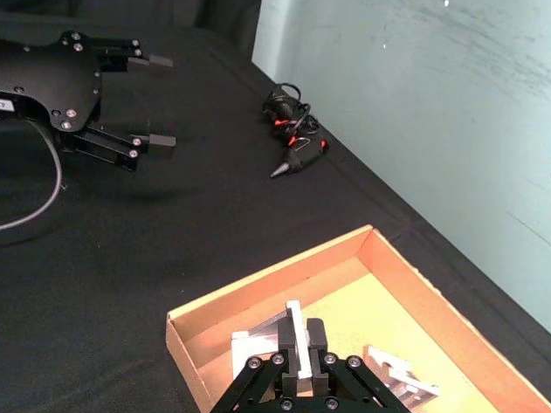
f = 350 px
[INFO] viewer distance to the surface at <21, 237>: 26.2 centimeters.
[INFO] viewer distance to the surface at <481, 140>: 60.9 centimeters.
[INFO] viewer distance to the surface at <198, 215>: 33.0 centimeters.
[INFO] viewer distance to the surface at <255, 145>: 44.1 centimeters.
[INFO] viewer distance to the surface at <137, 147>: 23.4 centimeters.
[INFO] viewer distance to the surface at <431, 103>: 66.9 centimeters.
